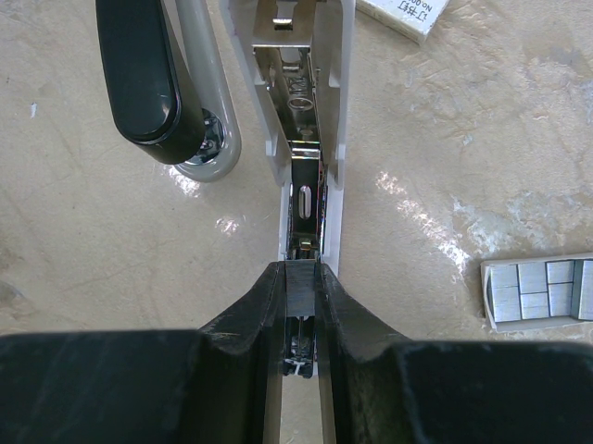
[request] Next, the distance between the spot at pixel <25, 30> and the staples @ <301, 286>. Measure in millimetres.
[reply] 205
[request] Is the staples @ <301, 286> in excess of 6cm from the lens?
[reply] yes
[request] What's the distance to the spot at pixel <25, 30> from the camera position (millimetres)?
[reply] 196
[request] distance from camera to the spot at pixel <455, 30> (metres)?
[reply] 0.17
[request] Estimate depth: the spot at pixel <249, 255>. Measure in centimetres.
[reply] 19
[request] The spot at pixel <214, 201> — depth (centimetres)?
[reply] 19
